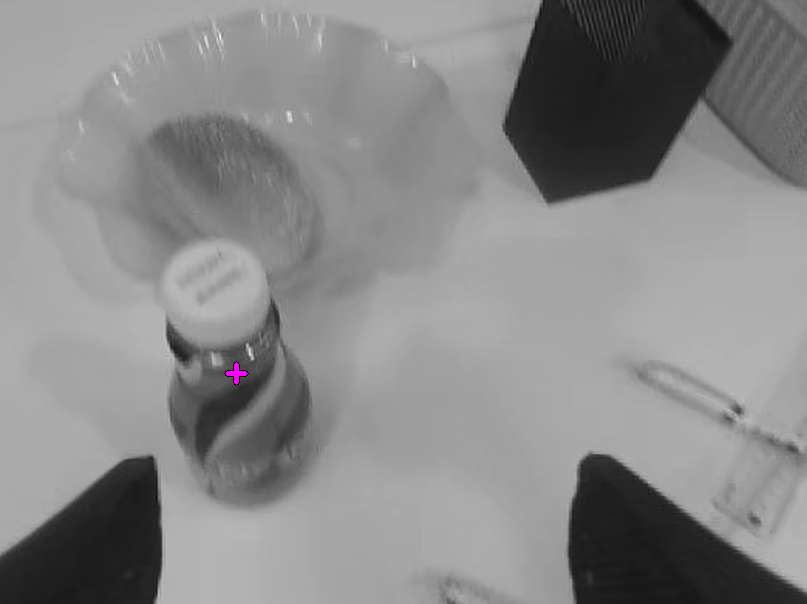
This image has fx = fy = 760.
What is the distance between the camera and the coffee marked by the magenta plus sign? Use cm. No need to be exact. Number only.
25
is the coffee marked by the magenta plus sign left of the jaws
yes
